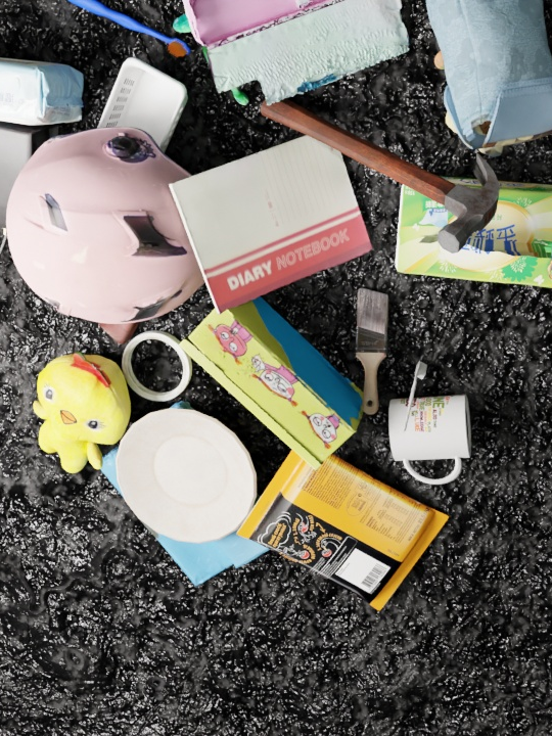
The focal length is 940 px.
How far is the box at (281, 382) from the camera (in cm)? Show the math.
Edges: (210, 311), (348, 439)
True span across the line of sight ≈ 22.6 cm
Span in the image = √((348 − 210)² + (439 − 311)²) = 188 px
Distance from the camera = focal length × true span / span in the image = 940 × 22.6 / 188 = 113.0 cm
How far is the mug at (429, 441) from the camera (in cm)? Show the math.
Edges: (429, 396), (429, 484)
True span across the line of sight ≈ 10.5 cm
Span in the image = 484 − 396 = 88 px
Distance from the camera = focal length × true span / span in the image = 940 × 10.5 / 88 = 112.2 cm
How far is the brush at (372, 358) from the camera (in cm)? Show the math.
Edges: (373, 290), (370, 415)
True span across the line of sight ≈ 15.0 cm
Span in the image = √((373 − 370)² + (415 − 290)²) = 125 px
Distance from the camera = focal length × true span / span in the image = 940 × 15.0 / 125 = 112.8 cm
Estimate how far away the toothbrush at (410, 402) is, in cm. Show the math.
Edges: (426, 363), (407, 420)
True span across the line of sight ≈ 6.8 cm
Span in the image = √((426 − 407)² + (420 − 363)²) = 60 px
Distance from the camera = focal length × true span / span in the image = 940 × 6.8 / 60 = 106.5 cm
